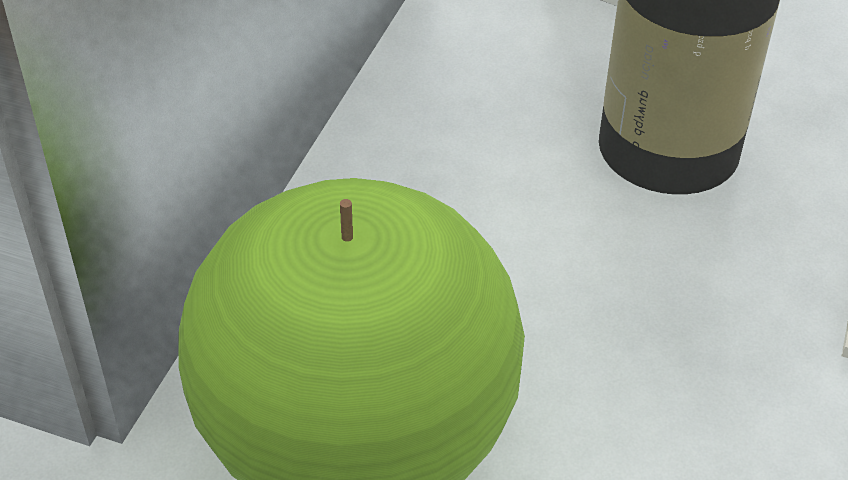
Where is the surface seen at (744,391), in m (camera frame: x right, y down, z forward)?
(0.084, 0.040, 0.343)

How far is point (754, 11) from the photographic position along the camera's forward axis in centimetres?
34.8

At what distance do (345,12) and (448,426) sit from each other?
0.565 feet

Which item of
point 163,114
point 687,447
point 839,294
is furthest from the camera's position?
point 839,294

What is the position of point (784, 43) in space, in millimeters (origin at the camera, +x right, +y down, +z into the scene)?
(123, -67, 445)

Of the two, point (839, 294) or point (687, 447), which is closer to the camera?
point (687, 447)

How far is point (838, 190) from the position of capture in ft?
1.30

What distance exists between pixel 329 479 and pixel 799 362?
0.14 m

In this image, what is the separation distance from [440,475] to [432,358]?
2.9 cm

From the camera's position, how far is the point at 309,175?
0.40 metres

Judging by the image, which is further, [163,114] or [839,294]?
[839,294]

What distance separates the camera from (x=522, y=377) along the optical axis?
0.34m

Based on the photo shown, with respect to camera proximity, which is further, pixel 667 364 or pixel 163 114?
pixel 667 364

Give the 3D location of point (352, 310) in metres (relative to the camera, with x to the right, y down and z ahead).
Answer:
(-0.015, 0.014, 0.268)

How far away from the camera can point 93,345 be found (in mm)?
301

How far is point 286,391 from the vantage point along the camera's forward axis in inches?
10.51

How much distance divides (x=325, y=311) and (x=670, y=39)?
0.463 ft

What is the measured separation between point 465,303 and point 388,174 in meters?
0.13

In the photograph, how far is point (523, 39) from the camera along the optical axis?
445 mm

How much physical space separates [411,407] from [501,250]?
0.12 m

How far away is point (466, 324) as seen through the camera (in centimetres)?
27.5

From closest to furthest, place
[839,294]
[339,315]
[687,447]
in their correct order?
[339,315] < [687,447] < [839,294]

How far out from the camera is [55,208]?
26.9 centimetres
